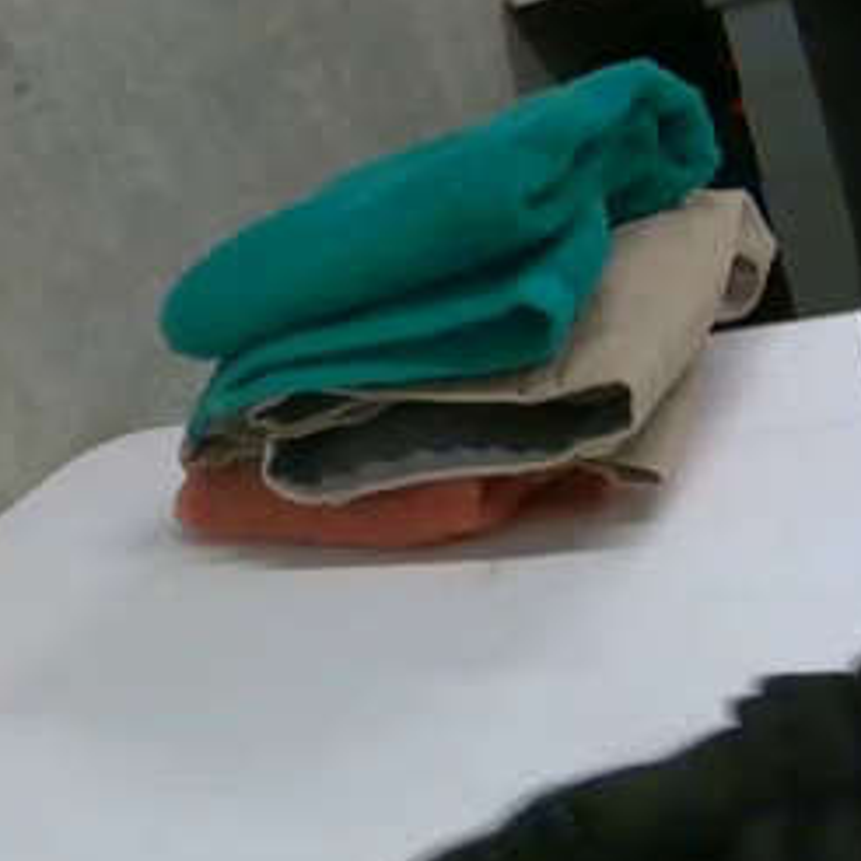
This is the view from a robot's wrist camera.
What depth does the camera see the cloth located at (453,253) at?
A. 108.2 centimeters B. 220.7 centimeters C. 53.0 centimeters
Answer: C
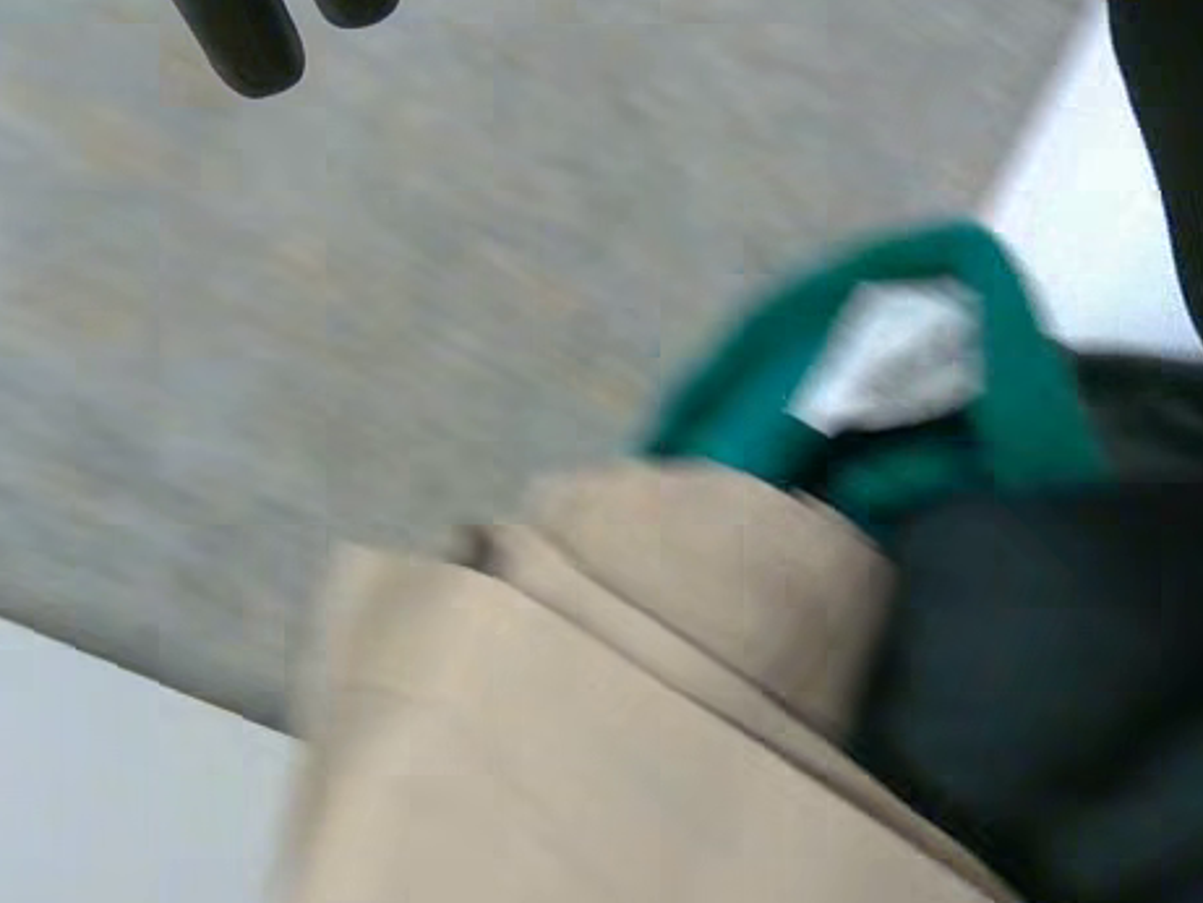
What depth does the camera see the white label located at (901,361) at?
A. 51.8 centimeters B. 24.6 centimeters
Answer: B
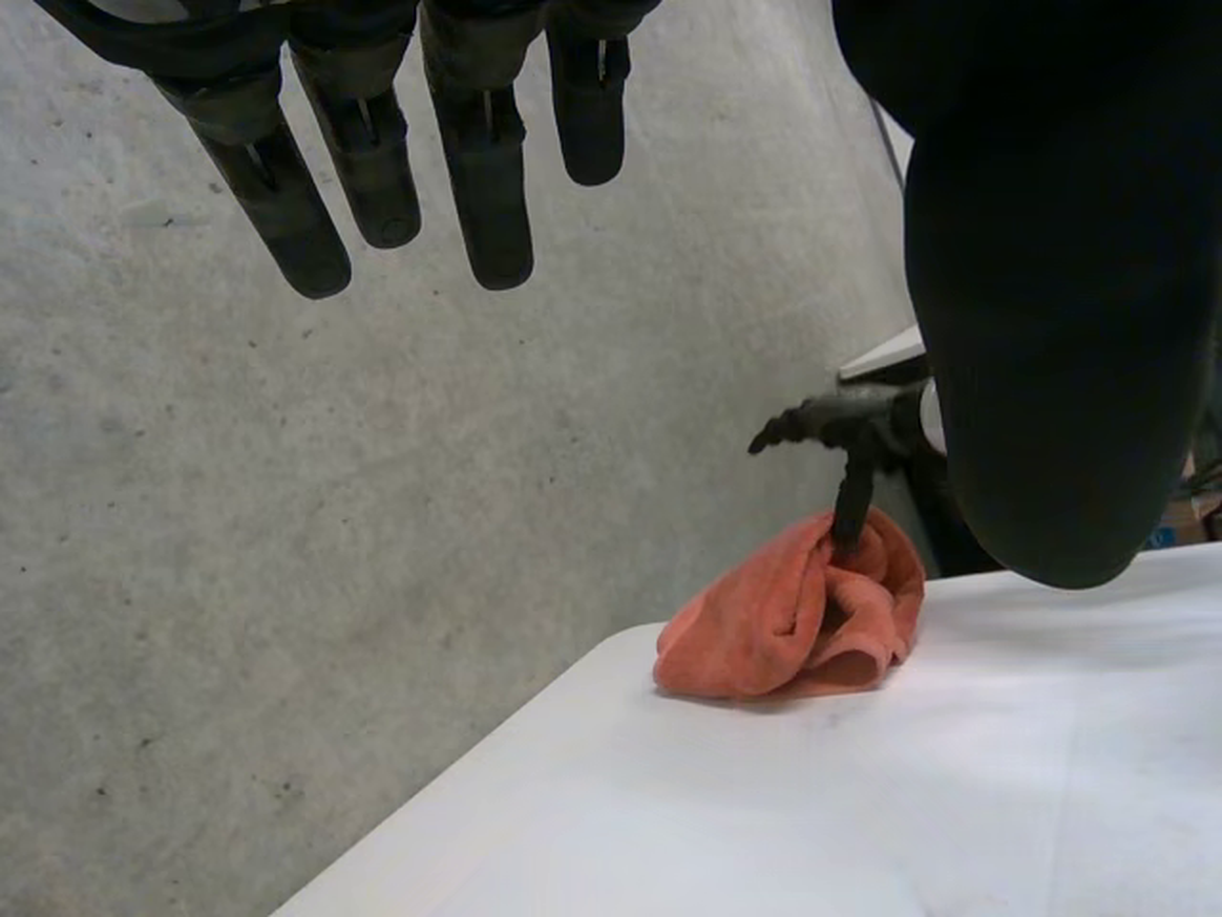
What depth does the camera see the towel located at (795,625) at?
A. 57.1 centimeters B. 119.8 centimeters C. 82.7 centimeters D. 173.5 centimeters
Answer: A
